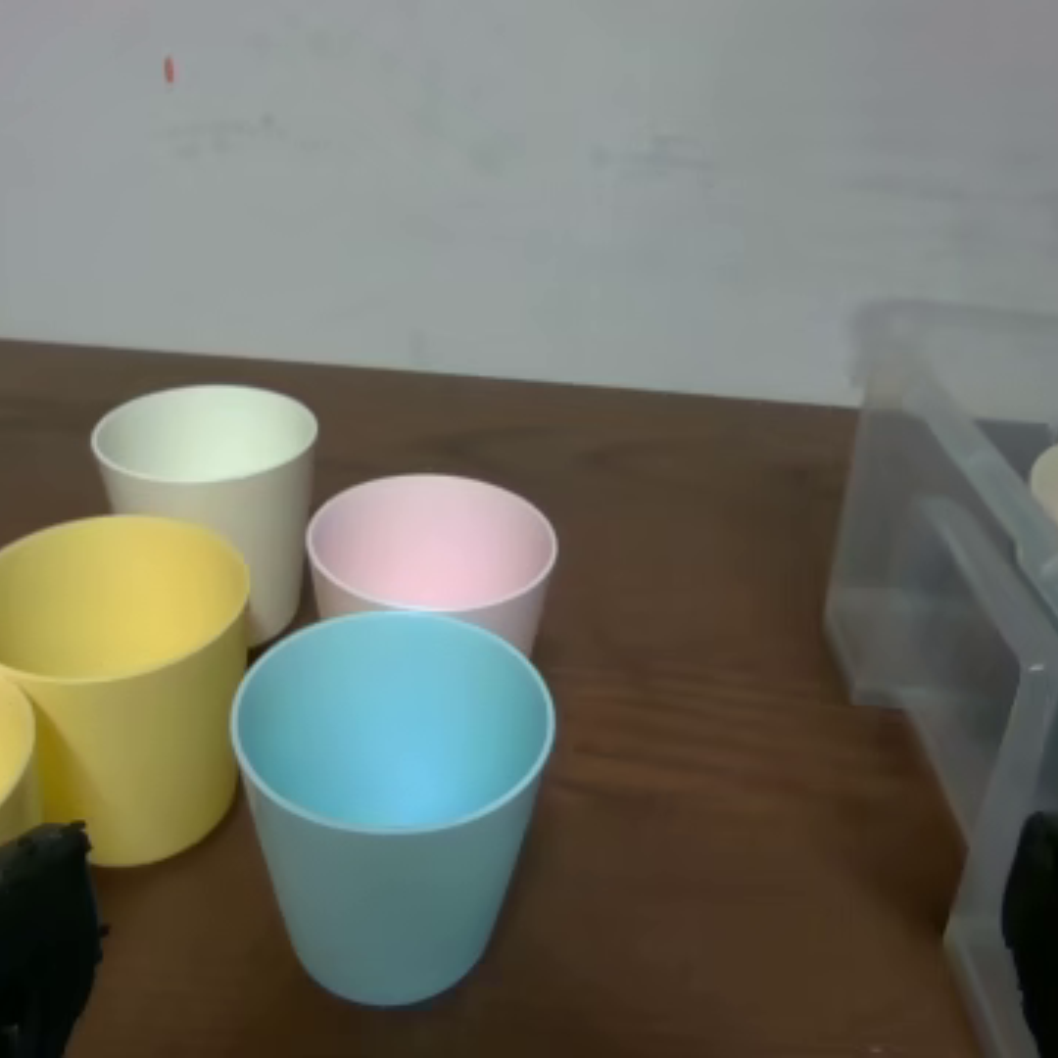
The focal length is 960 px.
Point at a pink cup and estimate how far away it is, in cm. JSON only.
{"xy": [424, 542], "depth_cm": 33.5}
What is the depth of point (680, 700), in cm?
36.8
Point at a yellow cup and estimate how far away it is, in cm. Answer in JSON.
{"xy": [98, 606], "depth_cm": 29.6}
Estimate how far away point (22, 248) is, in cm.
57.8
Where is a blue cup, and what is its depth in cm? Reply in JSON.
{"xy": [392, 709], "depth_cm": 27.3}
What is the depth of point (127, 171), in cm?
55.3
